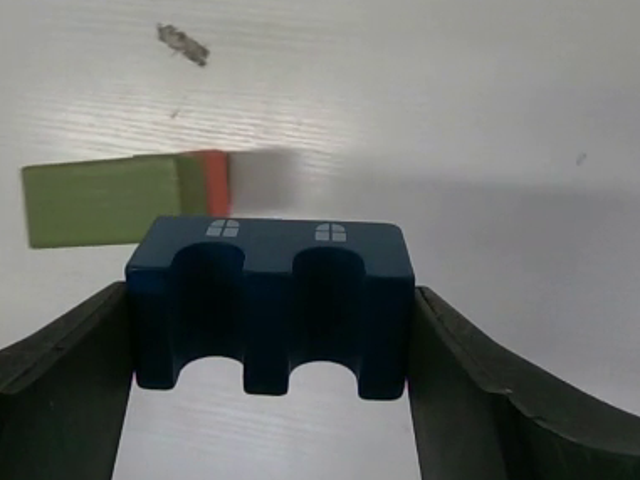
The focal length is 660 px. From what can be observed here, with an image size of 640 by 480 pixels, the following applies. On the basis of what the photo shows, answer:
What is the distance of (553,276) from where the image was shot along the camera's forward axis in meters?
0.33

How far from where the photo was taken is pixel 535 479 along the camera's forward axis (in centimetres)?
6.9

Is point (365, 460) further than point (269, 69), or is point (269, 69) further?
point (365, 460)

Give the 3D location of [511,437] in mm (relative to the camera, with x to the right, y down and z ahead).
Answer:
(22, 22, 76)

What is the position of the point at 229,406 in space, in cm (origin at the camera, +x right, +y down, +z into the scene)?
(-5.0, 9.0, 36.0)

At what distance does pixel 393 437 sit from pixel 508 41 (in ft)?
0.68

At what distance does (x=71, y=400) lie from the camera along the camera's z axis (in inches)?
4.09

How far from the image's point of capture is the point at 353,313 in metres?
0.15

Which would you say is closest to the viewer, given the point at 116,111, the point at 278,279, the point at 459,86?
the point at 278,279

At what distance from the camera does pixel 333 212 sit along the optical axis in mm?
337

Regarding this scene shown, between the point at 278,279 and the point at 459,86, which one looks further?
the point at 459,86

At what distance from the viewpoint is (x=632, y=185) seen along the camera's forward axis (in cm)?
31.8

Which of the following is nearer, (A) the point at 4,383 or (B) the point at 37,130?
(A) the point at 4,383

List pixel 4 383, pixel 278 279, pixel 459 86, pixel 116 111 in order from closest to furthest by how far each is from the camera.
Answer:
1. pixel 4 383
2. pixel 278 279
3. pixel 459 86
4. pixel 116 111

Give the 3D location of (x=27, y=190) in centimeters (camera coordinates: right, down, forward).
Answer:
(-10.4, -1.8, 22.9)

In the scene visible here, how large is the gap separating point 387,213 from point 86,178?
0.521 ft

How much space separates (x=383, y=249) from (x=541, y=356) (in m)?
0.22

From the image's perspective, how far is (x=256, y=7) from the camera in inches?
12.86

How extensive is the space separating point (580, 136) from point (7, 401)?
29.5cm

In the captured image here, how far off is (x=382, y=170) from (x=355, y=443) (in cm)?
14.5

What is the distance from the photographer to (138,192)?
22.3 centimetres

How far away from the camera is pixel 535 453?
6.9cm
